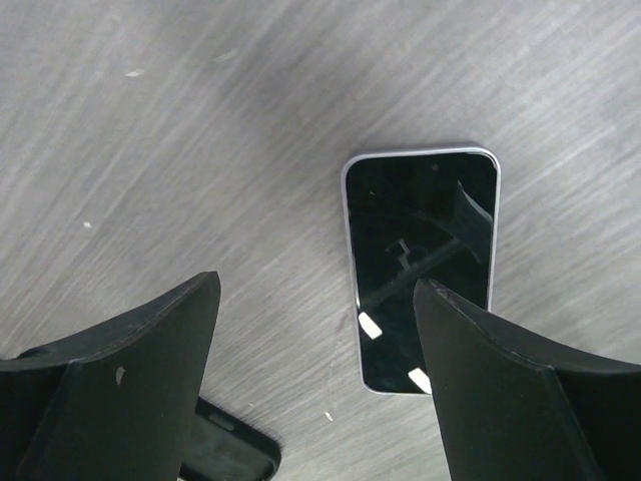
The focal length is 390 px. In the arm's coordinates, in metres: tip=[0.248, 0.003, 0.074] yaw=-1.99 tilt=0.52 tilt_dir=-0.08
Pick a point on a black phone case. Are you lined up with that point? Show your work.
Black phone case: pixel (227, 450)
Where the gripper would land: (338, 229)
Gap right in the picture ~ -0.078 m
Gap up in the picture ~ -0.179 m
Picture right, in the arm's axes = (cos(yaw), sin(yaw)) = (cos(-1.99), sin(-1.99)) = (-0.407, -0.913)
Picture up, in the arm's axes = (-sin(yaw), cos(yaw)) = (0.913, -0.407)
Move = gap right * picture right + gap up * picture up = -0.078 * (-0.407, -0.913) + (-0.179) * (0.913, -0.407) = (-0.132, 0.144) m
Goal = tip + move = (0.248, 0.003) + (-0.132, 0.144) = (0.116, 0.147) m
Distance to move = sqrt((-0.132)**2 + 0.144**2) = 0.195 m
Lined up (within 0.02 m)? 0.195 >= 0.02, so no
